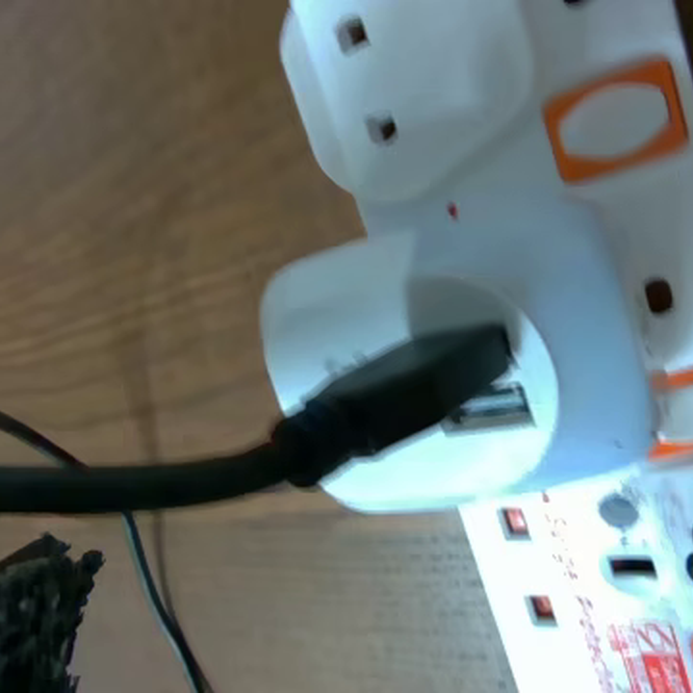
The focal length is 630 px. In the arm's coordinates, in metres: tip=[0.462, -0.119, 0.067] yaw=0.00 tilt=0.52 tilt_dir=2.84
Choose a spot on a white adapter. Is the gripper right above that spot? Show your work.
White adapter: pixel (409, 68)
Where the gripper would land: (412, 515)
Gap right in the picture ≈ -0.013 m
Gap up in the picture ≈ 0.076 m
Picture right, in the arm's axes = (cos(yaw), sin(yaw)) = (cos(0.00), sin(0.00)) = (1.000, 0.000)
Picture up, in the arm's axes = (-sin(yaw), cos(yaw)) = (0.000, 1.000)
Move = gap right × picture right + gap up × picture up = -0.013 × (1.000, 0.000) + 0.076 × (0.000, 1.000) = (-0.013, 0.076) m
Goal = tip + move = (0.462, -0.119) + (-0.013, 0.076) = (0.449, -0.043) m
Length of the move = √((-0.013)² + 0.076²) = 0.077 m
Lined up (within 0.02 m)? 0.077 ≥ 0.02, so no
